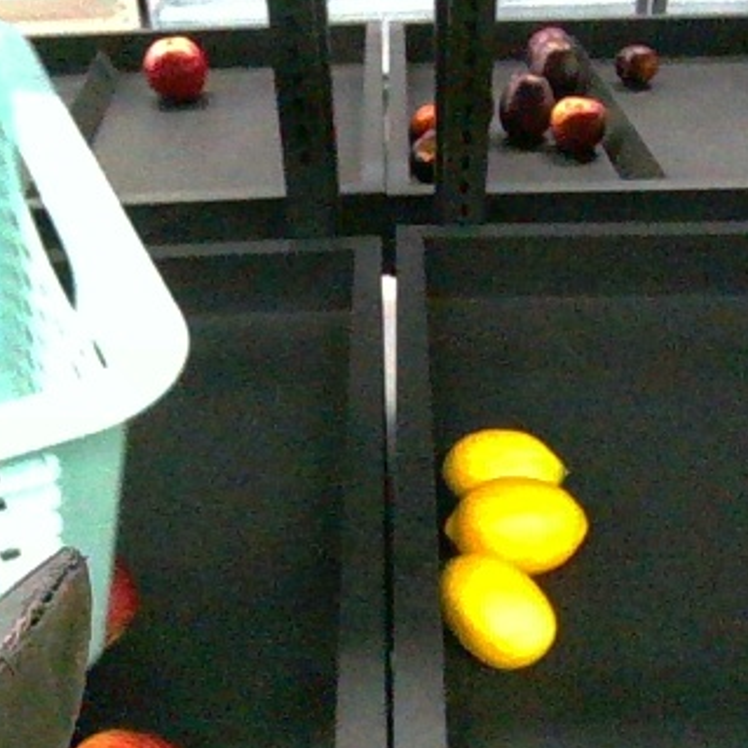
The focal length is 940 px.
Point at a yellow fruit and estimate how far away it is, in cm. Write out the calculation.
Position in the image: (514, 521)
Endpoints: (513, 476), (517, 565)
Size in the image = sqrt((517 - 513)**2 + (565 - 476)**2) = 89 px
Actual size ~ 6.1 cm
Depth = focal length * actual size / size in the image = 940 * 6.1 / 89 = 64.4 cm
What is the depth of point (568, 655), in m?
0.570
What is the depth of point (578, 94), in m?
1.299
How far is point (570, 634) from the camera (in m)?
0.584
